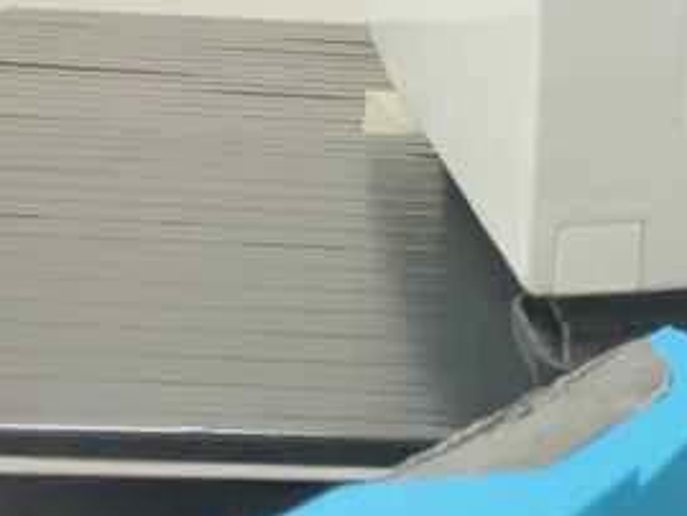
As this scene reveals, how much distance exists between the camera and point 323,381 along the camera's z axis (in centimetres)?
29.6

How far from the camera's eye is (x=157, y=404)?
0.947ft

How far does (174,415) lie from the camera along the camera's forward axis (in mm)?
285

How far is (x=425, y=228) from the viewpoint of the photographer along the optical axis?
394 mm

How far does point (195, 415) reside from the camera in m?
0.28

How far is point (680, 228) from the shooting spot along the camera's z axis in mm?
244

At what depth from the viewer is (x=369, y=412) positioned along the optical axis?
0.924 feet

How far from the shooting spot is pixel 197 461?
0.917 ft

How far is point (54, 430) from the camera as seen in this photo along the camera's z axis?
0.28 meters

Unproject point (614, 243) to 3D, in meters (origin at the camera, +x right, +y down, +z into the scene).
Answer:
(0.059, -0.003, 0.245)

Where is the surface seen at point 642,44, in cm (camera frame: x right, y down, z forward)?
(6.1, -4.4, 22.9)

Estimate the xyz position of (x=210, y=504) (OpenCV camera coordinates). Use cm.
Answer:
(-3.1, 5.8, 28.4)
